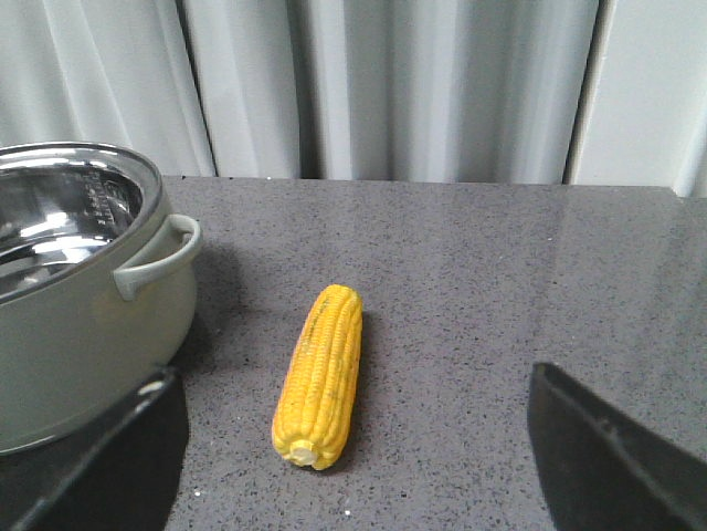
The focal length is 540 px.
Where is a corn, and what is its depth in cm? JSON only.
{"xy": [313, 415], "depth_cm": 34.0}
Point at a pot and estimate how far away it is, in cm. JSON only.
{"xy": [99, 284], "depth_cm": 33.9}
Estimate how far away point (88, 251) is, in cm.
49.8
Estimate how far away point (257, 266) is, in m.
0.556
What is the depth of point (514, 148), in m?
0.684
